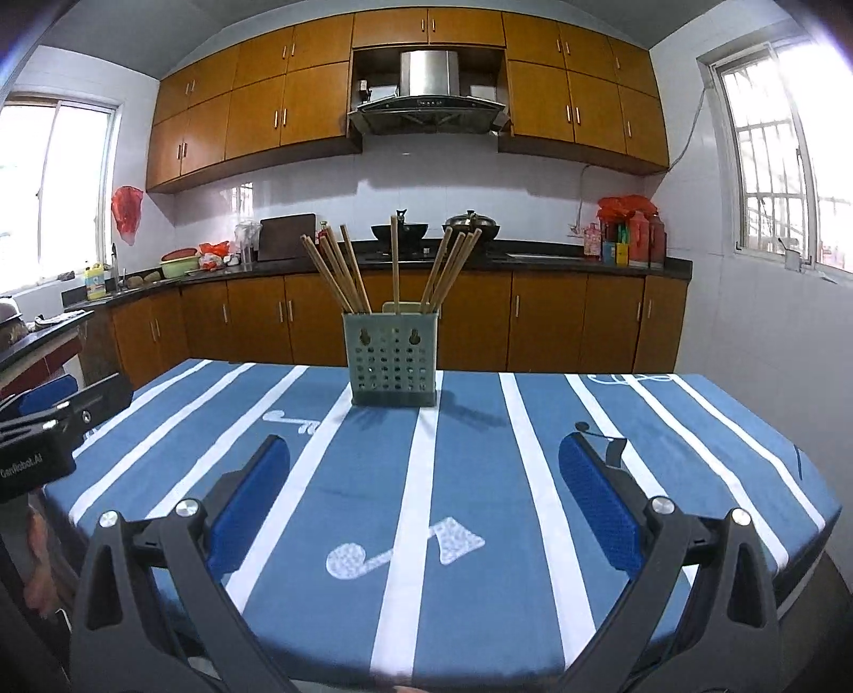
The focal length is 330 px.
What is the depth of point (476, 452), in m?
0.375
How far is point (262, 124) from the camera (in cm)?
143.3
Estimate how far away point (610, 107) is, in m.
1.351
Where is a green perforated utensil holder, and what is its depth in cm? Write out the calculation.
Pixel: (392, 349)
Opposite edges: (347, 354), (435, 355)
Apparent size = sqrt((435 - 347)^2 + (355 - 354)^2) = 88 px
Physical size: about 12.6 cm
Distance from the camera = focal length * physical size / apparent size = 330 * 12.6 / 88 = 47.2 cm
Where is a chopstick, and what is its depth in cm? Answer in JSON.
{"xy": [365, 306], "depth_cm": 43.3}
